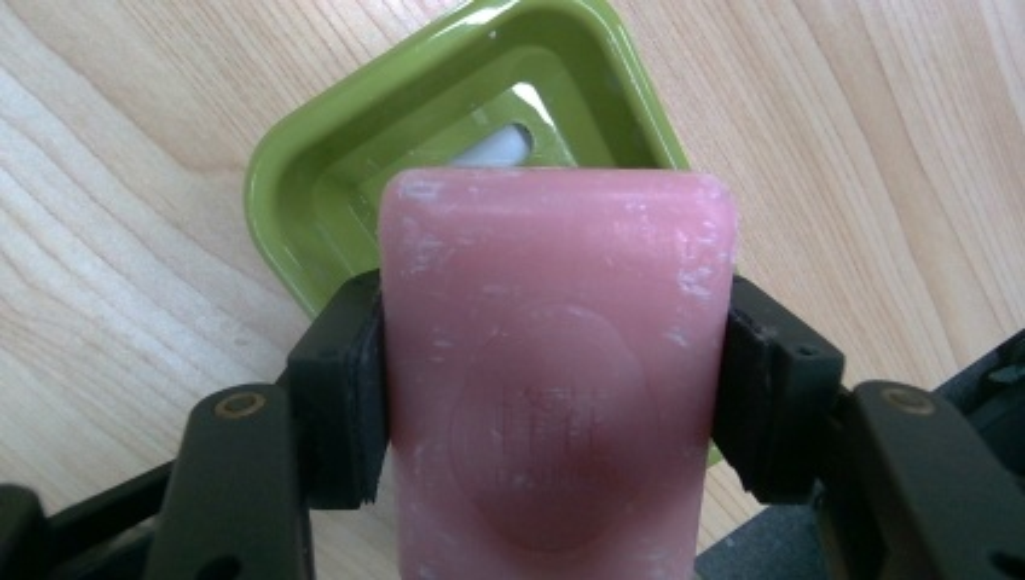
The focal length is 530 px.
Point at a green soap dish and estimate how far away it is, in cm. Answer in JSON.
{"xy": [520, 64], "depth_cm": 13.2}
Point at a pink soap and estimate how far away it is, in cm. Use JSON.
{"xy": [557, 269], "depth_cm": 7.5}
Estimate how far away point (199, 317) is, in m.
0.15
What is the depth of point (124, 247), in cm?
13.9
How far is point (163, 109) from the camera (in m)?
0.13
